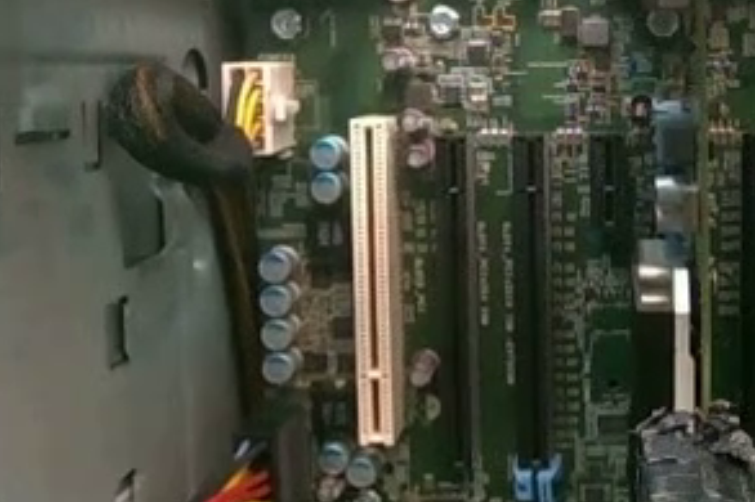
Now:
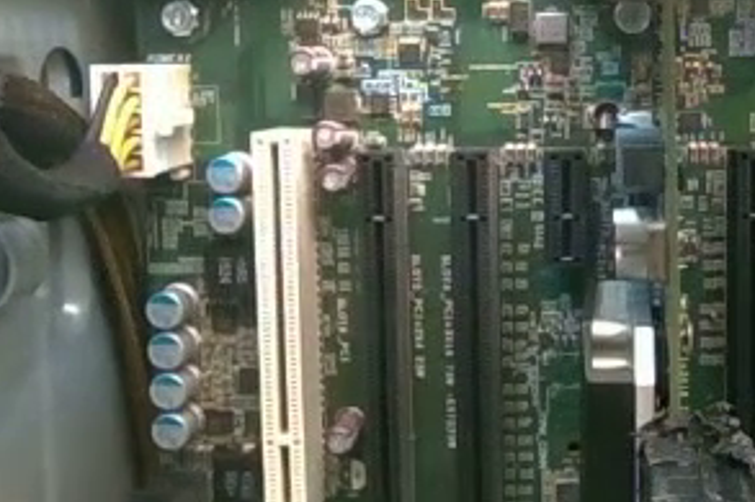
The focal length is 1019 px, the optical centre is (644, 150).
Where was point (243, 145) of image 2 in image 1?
[339, 130]
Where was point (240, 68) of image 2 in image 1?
[335, 65]
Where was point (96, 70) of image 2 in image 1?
[227, 67]
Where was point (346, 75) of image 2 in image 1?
[424, 72]
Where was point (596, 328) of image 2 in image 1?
[642, 271]
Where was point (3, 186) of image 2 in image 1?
[176, 159]
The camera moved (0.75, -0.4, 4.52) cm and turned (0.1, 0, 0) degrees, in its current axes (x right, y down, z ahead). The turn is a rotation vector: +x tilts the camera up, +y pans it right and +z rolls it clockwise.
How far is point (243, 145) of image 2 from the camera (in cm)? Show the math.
Same point in image 1: (339, 130)
Lens distortion: small
Corrected for the turn = (339, 130) rotated by (-0.1, 0, 0) degrees = (339, 132)
Shift in x = 339 − 243 = 96 px
Pixels from centre = 339 − 644 = -305 px
Depth = (focal length × move right − pixels from centre × move ahead) / shift = (1019 × 0.75 − (-305) × 4.52) / 96 = (764.25 − (-1378.6)) / 96 = 2142.85 / 96 = 22.3 cm
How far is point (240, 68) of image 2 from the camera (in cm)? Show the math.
Same point in image 1: (335, 65)
Lens distortion: small
Corrected for the turn = (335, 65) rotated by (-0.1, 0, 0) degrees = (335, 67)
Shift in x = 335 − 240 = 95 px
Pixels from centre = 335 − 644 = -309 px
Depth = (focal length × move right − pixels from centre × move ahead) / shift = (1019 × 0.75 − (-309) × 4.52) / 95 = (764.25 − (-1396.68)) / 95 = 2160.93 / 95 = 22.7 cm
